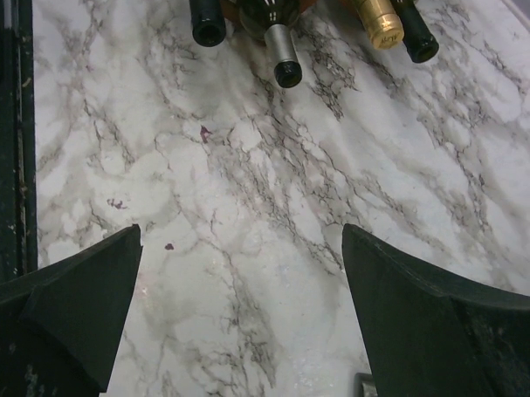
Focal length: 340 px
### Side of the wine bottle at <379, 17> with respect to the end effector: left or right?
Right.

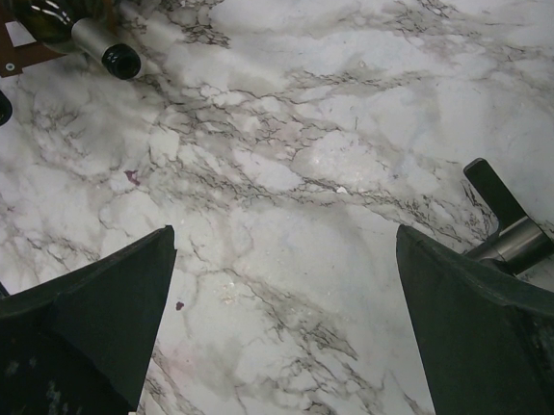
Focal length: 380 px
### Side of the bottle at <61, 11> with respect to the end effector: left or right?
Left.

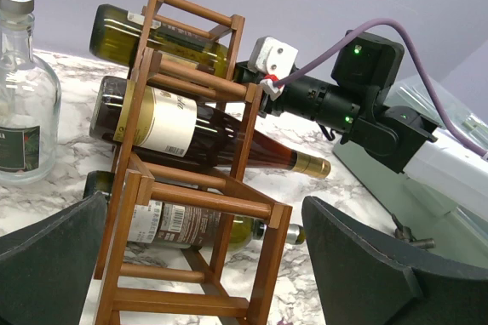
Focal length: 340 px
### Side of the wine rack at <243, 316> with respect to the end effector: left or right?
Right.

